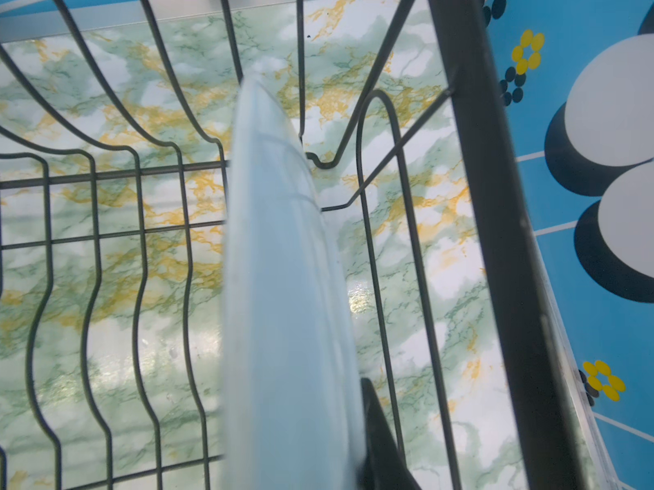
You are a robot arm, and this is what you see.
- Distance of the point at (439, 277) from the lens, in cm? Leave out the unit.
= 21.6
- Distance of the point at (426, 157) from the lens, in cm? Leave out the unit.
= 22.7
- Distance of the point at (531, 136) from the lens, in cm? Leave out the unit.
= 26.3
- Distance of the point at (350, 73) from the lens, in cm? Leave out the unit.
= 22.6
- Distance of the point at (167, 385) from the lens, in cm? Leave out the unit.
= 18.2
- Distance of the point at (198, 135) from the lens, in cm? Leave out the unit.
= 20.2
